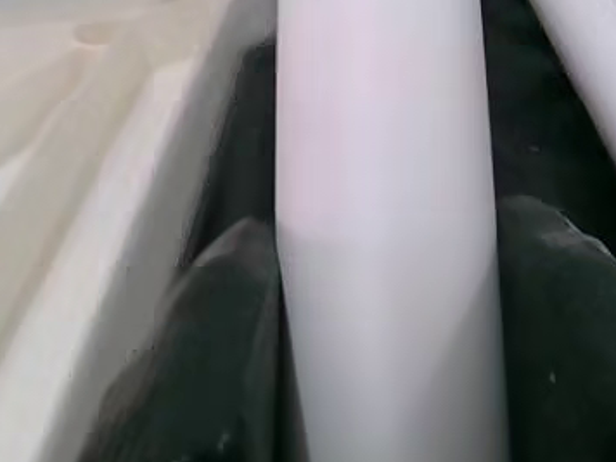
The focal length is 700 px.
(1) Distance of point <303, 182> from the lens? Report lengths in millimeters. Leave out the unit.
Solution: 81
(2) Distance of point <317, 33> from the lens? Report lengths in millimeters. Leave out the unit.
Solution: 87
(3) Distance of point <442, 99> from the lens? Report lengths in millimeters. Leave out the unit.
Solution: 82
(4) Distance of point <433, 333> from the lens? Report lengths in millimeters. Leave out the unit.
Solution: 73
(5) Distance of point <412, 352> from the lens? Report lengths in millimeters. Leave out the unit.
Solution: 72
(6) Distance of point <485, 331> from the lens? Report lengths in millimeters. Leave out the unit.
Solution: 75
